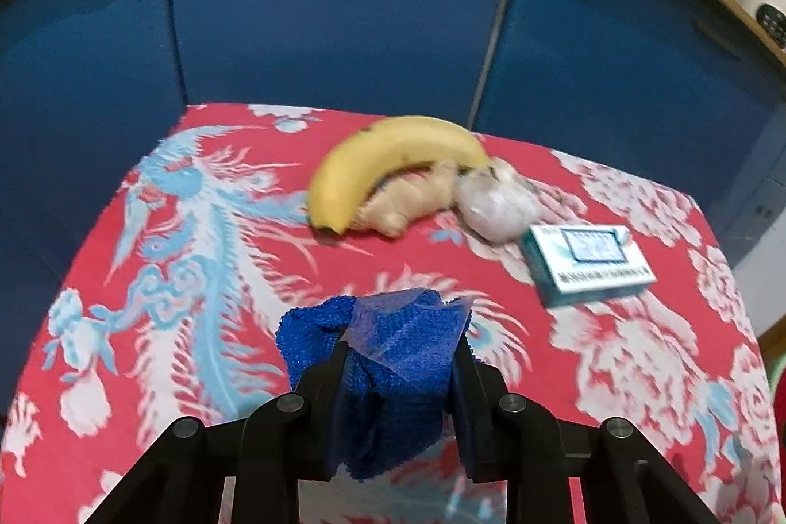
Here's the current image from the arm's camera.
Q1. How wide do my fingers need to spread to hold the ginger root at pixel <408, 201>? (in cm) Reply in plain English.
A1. A grasp on the ginger root at pixel <408, 201> requires a jaw opening of about 3.2 cm.

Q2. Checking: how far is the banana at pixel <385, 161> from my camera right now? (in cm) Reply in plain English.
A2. Looking through the camera, the banana at pixel <385, 161> is about 23.2 cm away.

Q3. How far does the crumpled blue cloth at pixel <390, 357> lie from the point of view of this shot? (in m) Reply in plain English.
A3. In camera coordinates, the crumpled blue cloth at pixel <390, 357> has a depth of 0.095 m.

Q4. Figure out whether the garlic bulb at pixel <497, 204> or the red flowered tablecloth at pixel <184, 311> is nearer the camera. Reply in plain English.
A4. Weighing the red flowered tablecloth at pixel <184, 311> against the garlic bulb at pixel <497, 204> for camera distance, the nearer is the red flowered tablecloth.

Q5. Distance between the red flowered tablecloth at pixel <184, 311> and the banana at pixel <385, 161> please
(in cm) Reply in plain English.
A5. The distance of the red flowered tablecloth at pixel <184, 311> from the banana at pixel <385, 161> is about 15.6 cm.

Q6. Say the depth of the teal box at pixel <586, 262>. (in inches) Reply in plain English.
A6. The teal box at pixel <586, 262> appears at a camera distance of 7.8 in.

